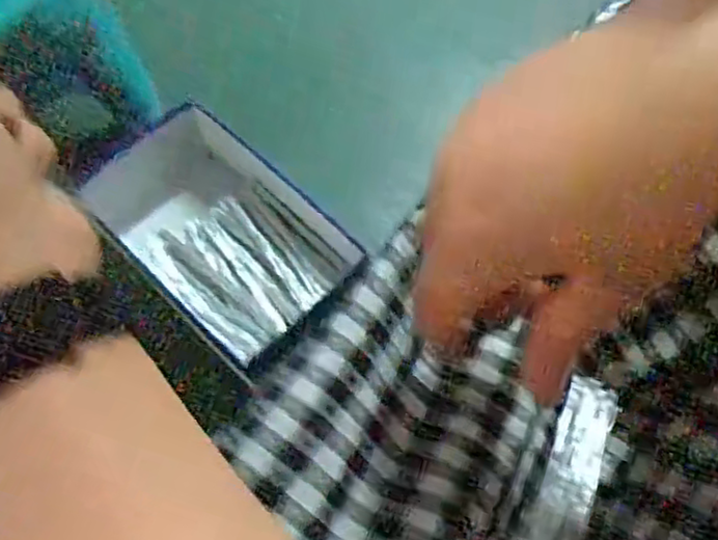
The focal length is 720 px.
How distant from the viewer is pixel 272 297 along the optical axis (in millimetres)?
752

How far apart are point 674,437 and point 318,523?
0.538ft

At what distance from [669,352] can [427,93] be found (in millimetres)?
565

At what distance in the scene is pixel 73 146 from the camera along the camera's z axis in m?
0.779

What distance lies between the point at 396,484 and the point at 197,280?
536mm

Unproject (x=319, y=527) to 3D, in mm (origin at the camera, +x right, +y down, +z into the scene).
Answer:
(-14, 91, 256)

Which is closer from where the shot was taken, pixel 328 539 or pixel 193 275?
pixel 328 539

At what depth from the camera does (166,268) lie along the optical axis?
0.759m

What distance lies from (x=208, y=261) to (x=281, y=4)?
0.278 m

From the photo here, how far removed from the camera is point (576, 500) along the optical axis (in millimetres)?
316

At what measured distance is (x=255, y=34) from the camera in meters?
0.761

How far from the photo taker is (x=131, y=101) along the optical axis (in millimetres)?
779

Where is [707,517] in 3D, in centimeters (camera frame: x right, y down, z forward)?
(14.2, 10.1, 29.4)

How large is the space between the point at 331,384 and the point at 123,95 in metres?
0.607

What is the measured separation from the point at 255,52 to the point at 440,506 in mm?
609

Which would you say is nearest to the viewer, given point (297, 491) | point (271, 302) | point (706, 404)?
point (297, 491)

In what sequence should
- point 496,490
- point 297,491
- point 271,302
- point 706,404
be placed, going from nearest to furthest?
point 297,491 < point 496,490 < point 706,404 < point 271,302

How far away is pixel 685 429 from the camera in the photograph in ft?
1.033

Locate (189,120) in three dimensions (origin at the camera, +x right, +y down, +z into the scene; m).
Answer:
(-0.188, -0.165, 0.803)

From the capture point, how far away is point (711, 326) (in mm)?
322

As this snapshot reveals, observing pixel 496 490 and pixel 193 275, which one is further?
pixel 193 275

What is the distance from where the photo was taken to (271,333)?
2.383 feet

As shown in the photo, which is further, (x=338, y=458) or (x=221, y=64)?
(x=221, y=64)
